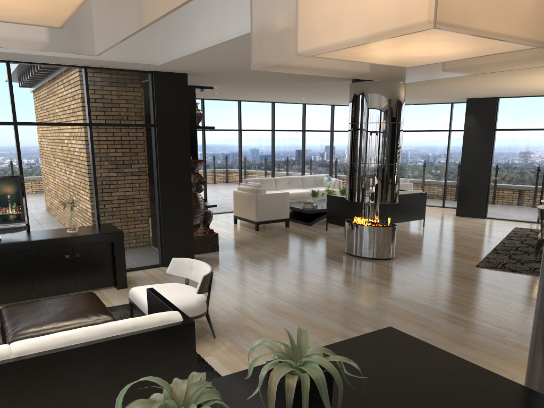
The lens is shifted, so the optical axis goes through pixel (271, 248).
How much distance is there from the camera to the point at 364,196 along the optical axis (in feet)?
23.7

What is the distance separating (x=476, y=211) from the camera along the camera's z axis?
11107 mm

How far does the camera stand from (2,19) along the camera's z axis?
0.78 m

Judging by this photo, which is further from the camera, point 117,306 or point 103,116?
point 103,116

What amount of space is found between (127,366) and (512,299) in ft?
15.3

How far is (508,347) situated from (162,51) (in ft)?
16.3

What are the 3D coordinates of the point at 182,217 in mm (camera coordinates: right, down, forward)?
(-1321, -463, 6922)

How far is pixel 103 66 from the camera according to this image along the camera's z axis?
5867 mm

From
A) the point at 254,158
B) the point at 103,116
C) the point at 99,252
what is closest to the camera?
the point at 99,252

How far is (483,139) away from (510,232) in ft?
8.48

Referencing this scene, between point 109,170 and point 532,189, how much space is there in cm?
899

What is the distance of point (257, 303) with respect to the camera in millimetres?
5449

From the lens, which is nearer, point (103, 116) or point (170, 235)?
point (103, 116)

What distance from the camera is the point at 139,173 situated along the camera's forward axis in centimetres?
656

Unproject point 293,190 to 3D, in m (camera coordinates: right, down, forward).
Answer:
(0.55, -1.50, 12.04)

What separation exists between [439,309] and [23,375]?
4.23 meters

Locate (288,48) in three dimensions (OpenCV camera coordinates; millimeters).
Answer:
(35, -431, 1007)

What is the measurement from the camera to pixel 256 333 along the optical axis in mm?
4603

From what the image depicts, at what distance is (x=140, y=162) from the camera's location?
6.53 metres

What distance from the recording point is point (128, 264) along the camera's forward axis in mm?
6727

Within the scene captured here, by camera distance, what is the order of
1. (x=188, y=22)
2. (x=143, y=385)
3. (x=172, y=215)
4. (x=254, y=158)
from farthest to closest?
(x=254, y=158) → (x=172, y=215) → (x=188, y=22) → (x=143, y=385)

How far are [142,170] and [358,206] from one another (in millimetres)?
4169

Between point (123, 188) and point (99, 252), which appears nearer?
point (99, 252)
